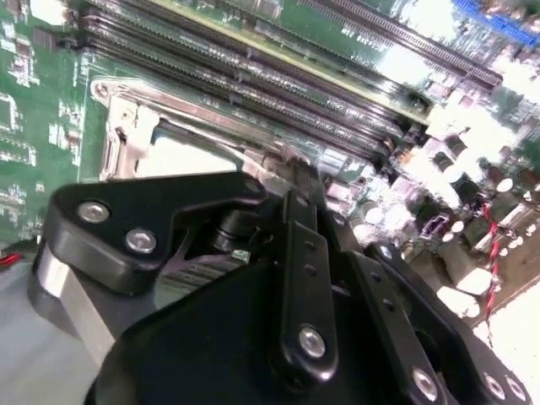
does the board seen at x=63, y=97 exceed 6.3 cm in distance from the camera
yep
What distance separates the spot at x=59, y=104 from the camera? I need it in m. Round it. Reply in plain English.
The spot at x=59, y=104 is at a depth of 0.15 m.
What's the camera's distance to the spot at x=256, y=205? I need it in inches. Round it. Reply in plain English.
Along the camera's viewing axis, the spot at x=256, y=205 is 4 in out.
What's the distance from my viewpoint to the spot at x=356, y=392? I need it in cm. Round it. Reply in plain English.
The camera is separated from the spot at x=356, y=392 by 7 cm.
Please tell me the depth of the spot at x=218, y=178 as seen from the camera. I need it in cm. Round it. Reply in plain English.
The distance from the camera to the spot at x=218, y=178 is 11 cm.
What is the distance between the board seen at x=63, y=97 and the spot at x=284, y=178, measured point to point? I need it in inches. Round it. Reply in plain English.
The board seen at x=63, y=97 and the spot at x=284, y=178 are 4 in apart.
